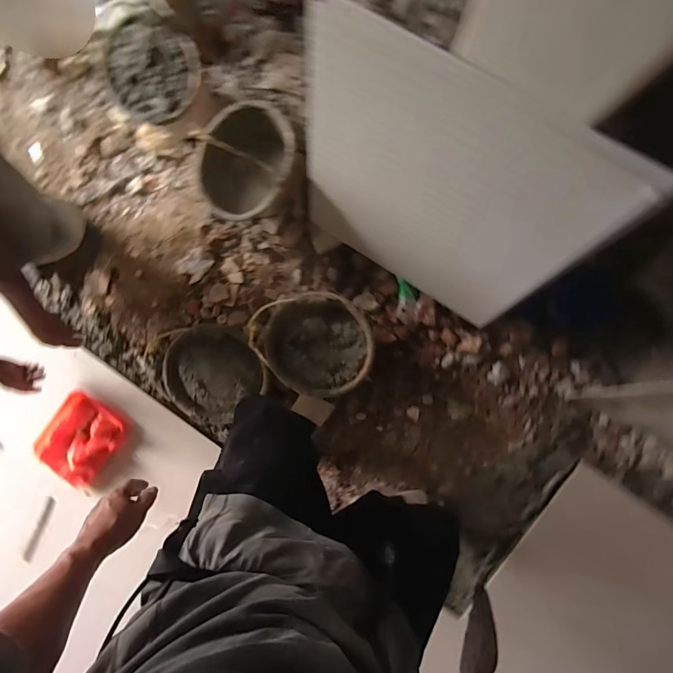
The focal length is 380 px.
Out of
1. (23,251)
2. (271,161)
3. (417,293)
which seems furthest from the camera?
(417,293)

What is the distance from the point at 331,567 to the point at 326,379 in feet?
1.867

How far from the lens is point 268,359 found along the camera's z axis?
1.023 m

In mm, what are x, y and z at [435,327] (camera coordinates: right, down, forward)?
(293, -26, 1159)

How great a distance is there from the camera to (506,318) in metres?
1.145

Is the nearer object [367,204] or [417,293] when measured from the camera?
[367,204]

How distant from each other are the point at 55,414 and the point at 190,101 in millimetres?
978

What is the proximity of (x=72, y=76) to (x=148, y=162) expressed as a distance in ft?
1.068

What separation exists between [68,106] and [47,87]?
0.086m

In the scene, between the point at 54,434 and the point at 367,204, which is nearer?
the point at 367,204

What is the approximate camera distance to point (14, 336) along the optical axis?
3.818ft

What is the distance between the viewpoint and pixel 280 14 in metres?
1.185

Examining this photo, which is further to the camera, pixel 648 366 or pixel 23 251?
pixel 648 366

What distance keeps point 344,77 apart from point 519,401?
95.7cm

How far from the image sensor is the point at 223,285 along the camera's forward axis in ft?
3.979

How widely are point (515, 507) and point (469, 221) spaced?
84.3cm

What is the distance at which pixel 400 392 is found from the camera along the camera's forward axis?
1.176 metres

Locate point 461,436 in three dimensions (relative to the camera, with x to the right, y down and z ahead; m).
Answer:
(0.377, 0.304, 1.163)

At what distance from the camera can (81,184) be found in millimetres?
1210

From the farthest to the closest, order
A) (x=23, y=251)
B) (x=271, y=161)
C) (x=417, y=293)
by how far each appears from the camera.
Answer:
(x=417, y=293) > (x=271, y=161) > (x=23, y=251)

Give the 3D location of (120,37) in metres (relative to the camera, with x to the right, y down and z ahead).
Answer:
(-0.558, -0.767, 1.001)

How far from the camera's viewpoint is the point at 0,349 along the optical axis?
1135 millimetres

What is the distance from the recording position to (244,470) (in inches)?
22.23
